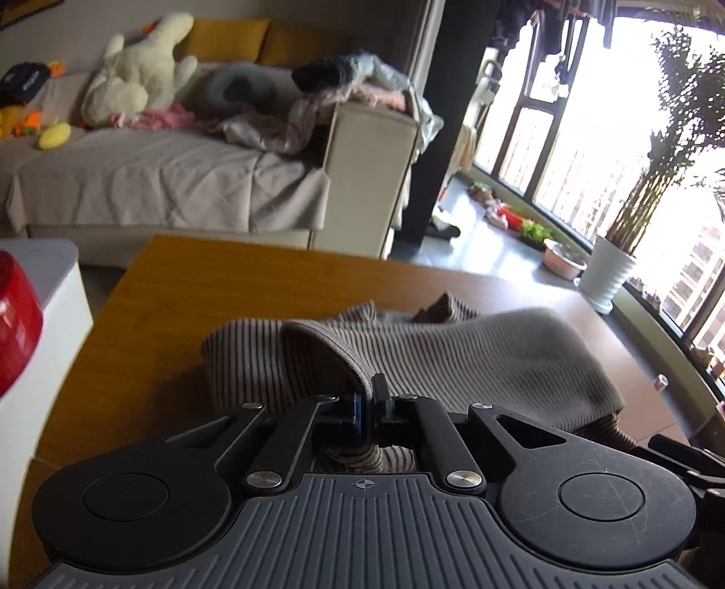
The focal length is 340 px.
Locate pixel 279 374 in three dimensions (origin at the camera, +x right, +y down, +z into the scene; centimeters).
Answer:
(-4.0, 3.5, 15.6)

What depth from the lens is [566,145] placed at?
2.343m

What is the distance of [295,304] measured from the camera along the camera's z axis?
0.279m

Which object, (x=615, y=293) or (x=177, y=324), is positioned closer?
(x=177, y=324)

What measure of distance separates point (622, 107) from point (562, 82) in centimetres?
75.1

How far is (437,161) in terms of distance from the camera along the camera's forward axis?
1416 millimetres

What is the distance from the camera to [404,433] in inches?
4.05

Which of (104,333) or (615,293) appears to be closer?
(104,333)

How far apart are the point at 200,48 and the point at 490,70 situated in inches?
59.61

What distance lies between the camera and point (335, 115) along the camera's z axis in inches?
31.22

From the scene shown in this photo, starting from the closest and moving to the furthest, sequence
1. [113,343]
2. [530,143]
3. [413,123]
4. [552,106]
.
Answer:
[113,343] → [413,123] → [552,106] → [530,143]

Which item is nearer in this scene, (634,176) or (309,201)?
(309,201)

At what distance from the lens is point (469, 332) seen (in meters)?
0.199

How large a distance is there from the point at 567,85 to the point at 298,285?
3.185 m

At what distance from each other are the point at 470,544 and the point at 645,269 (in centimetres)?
239.8

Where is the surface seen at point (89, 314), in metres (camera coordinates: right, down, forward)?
(-0.515, 0.027, 0.485)

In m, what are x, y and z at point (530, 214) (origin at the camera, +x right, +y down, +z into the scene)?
(1.473, -0.761, 2.687)

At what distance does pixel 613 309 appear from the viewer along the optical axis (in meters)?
1.791

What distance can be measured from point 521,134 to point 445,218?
1.919m

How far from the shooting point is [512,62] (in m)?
2.868

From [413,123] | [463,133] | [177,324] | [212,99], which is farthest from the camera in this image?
[463,133]

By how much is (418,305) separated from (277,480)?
274 mm

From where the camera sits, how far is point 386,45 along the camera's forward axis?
3.807 ft
